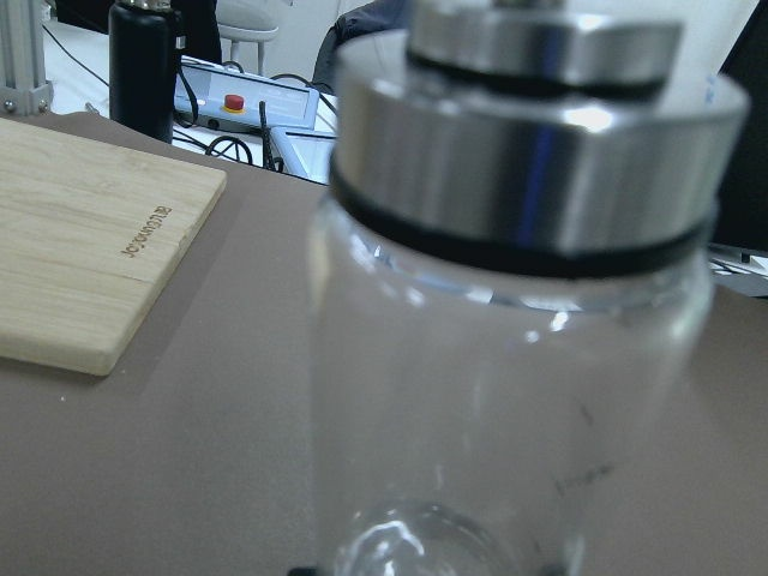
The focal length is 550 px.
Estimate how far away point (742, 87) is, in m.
0.51
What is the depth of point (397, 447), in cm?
26.5
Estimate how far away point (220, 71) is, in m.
0.99
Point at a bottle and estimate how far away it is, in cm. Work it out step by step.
Location: (145, 27)
Endpoints: (111, 71), (177, 71)
Span in the image = 177 - 111 = 66 px
Physical span ≈ 7.1 cm
Depth = focal length × physical span / span in the image = 550 × 7.1 / 66 = 59.2 cm
